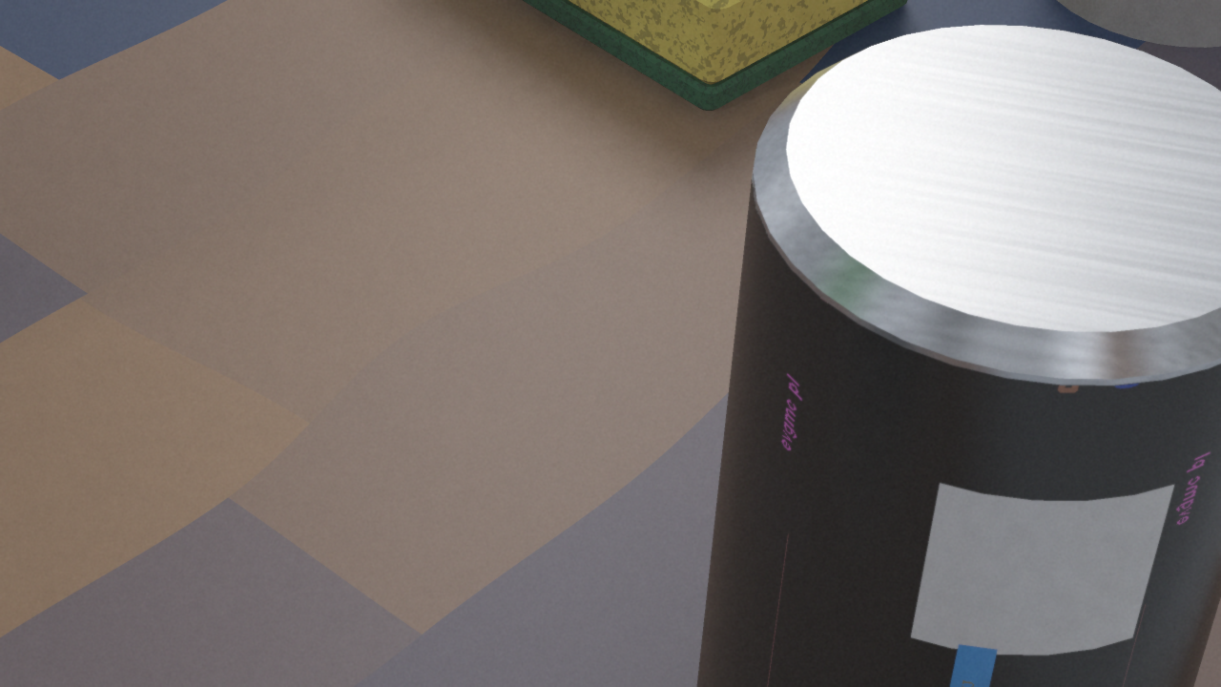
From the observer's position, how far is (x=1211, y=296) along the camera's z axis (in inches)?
11.89

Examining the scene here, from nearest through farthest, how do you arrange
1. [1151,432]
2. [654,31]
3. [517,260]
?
[1151,432] → [517,260] → [654,31]

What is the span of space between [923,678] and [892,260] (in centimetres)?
6.2

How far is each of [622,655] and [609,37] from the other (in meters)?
0.171

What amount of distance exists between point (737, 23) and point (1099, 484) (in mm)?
218

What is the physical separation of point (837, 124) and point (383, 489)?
5.26 inches

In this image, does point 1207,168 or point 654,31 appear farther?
point 654,31

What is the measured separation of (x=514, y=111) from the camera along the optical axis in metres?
0.513

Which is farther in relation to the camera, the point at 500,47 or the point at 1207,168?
the point at 500,47

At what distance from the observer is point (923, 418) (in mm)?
305

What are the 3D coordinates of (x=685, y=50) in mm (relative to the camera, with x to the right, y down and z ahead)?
(15, -60, 511)

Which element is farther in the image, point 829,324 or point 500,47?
point 500,47

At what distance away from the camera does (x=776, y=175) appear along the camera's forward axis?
12.56 inches

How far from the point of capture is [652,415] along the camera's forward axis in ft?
1.458

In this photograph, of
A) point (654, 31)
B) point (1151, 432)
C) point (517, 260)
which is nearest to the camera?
point (1151, 432)

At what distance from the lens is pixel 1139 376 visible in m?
0.296

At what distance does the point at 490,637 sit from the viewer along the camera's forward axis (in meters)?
0.402

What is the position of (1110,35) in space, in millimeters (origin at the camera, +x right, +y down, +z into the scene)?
(110, -68, 546)

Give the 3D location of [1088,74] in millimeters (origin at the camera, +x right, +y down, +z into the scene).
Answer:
(65, -37, 337)

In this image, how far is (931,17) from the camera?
54.8 centimetres

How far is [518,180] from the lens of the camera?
1.625ft

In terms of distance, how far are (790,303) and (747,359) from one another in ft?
0.067

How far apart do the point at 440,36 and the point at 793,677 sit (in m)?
0.226
